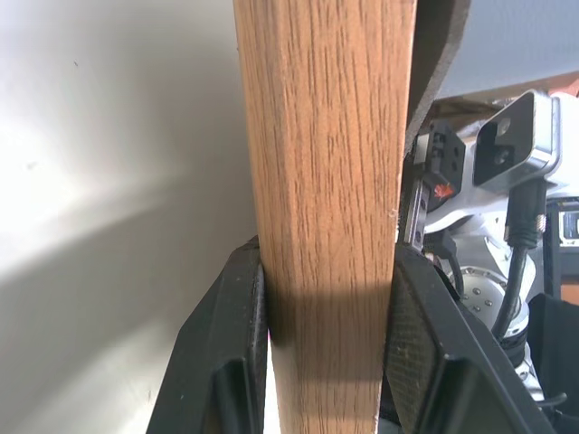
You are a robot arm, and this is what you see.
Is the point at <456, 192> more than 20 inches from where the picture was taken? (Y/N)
N.

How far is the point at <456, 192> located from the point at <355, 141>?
Just about 7 inches.

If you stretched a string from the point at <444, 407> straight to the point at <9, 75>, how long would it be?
Somewhere around 6 inches.

